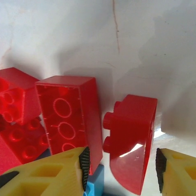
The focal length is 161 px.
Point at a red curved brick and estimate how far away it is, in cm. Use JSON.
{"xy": [131, 139], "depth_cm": 8.0}
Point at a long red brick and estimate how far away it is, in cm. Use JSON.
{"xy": [68, 118], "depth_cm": 9.9}
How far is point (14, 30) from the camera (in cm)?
11.3
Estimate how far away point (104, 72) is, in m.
0.104
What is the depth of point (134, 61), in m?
0.095
